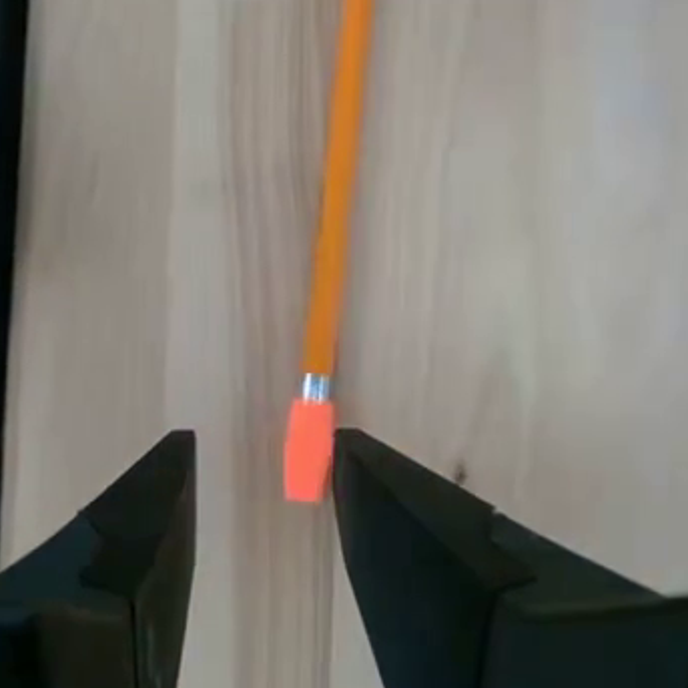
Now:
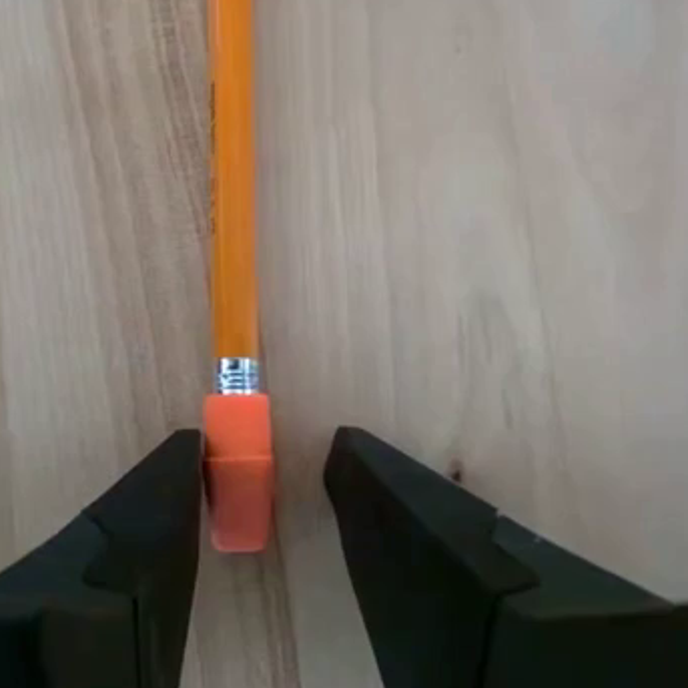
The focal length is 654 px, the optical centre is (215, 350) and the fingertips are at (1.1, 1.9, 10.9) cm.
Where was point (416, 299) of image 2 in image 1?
[448, 347]
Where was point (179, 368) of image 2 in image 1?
[281, 378]
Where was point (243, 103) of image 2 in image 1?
[344, 205]
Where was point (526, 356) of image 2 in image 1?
[522, 392]
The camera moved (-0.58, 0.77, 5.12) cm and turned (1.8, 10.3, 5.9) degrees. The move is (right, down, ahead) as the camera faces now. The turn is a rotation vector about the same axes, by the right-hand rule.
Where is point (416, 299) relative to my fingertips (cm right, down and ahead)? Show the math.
Match in image 1: (448, 347)
Lens distortion: small
With the camera's turn undone = (448, 347) rotated by (-1.8, -10.3, -5.9) degrees = (322, 350)
Disparity in x = 322 - 416 = -94 px
Pixels from centre = 322 - 215 = 107 px
Depth = (focal length · move right - pixels from centre · move ahead) / disparity = (654 · (-0.58) - 107 · 5.12) / (-94) = (-379.32 - 547.84) / (-94) = -927.16 / (-94) = 9.9 cm
Right of the camera = (x - centre x) · depth / focal length = (416 - 215) · 9.9 / 654 = 3.0 cm
Down from the camera = (y - centre y) · depth / focal length = (299 - 350) · 9.9 / 654 = -0.8 cm
Offset = (right, down, depth) - fingertips = (3.0, -0.8, 9.9) - (1.1, 1.9, 10.9) = (1.9, -2.7, -1.0) cm
Between the fingers? no
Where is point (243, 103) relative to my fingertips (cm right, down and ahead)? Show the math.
Match in image 1: (344, 205)
Lens distortion: small
With the camera's turn undone = (344, 205) rotated by (-1.8, -10.3, -5.9) degrees = (210, 222)
Disparity in y = 222 - 103 = 119 px
Pixels from centre = 222 - 350 = -128 px
Depth = (focal length · move down - pixels from centre · move ahead) / disparity = (654 · 0.77 - (-128) · 5.12) / 119 = (503.58 - (-655.36)) / 119 = 1158.94 / 119 = 9.7 cm
Right of the camera = (x - centre x) · depth / focal length = (243 - 215) · 9.7 / 654 = 0.4 cm
Down from the camera = (y - centre y) · depth / focal length = (103 - 350) · 9.7 / 654 = -3.7 cm
Offset = (right, down, depth) - fingertips = (0.4, -3.7, 9.7) - (1.1, 1.9, 10.9) = (-0.7, -5.6, -1.2) cm
Between the fingers? no
